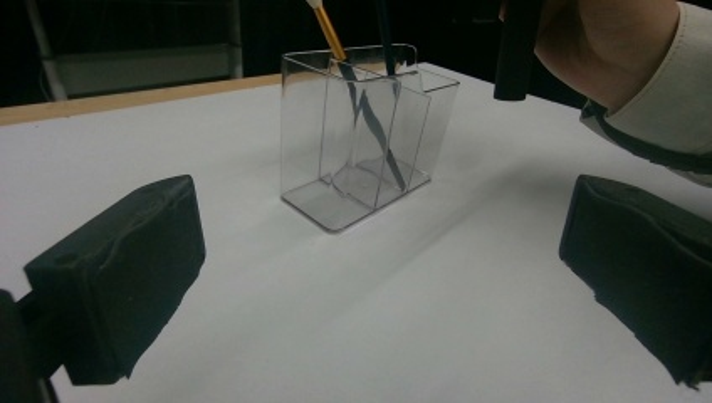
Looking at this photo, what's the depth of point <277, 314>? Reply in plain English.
Seen from the camera, point <277, 314> lies at a depth of 185 mm.
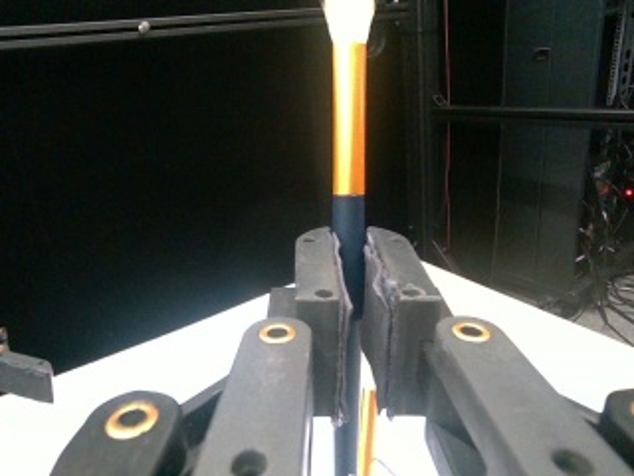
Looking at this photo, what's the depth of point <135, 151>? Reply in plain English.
Seen from the camera, point <135, 151> lies at a depth of 968 mm.
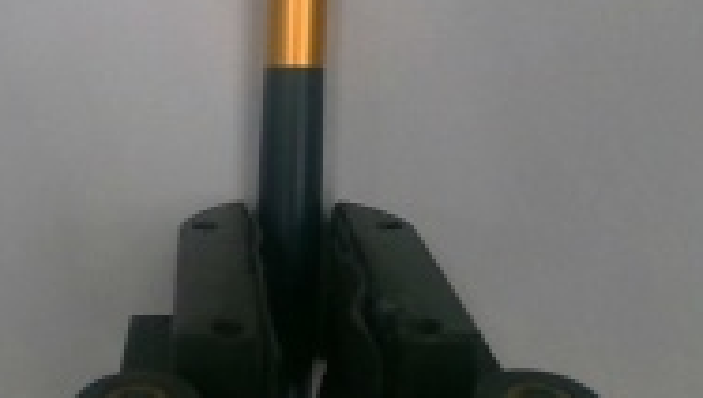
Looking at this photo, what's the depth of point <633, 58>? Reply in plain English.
Seen from the camera, point <633, 58> lies at a depth of 114 mm.
